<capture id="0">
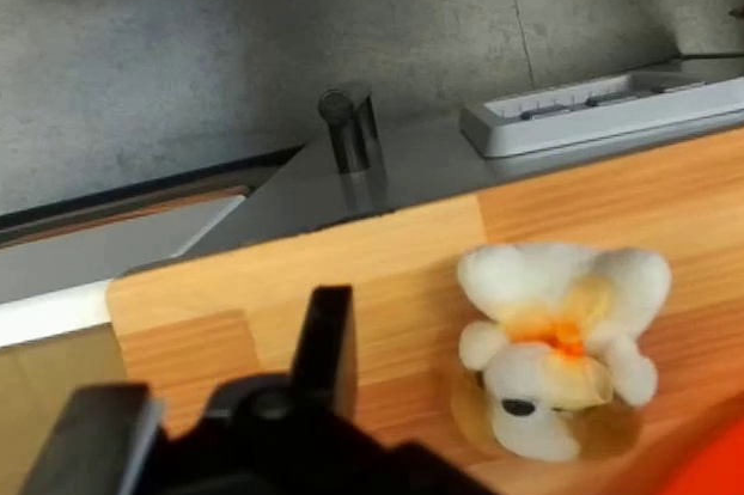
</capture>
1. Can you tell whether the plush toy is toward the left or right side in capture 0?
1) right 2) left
1
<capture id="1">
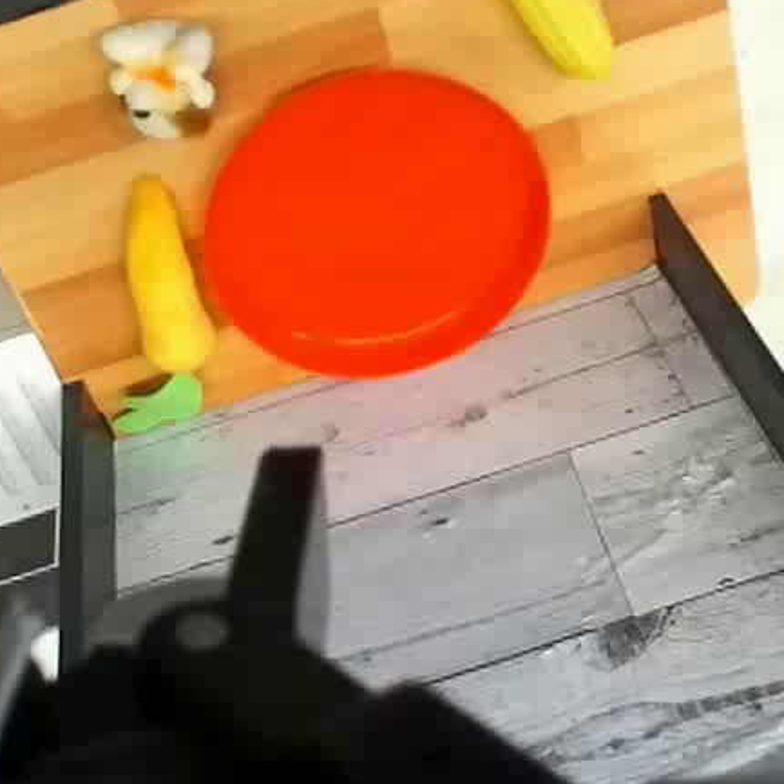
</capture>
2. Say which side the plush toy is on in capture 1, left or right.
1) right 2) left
2
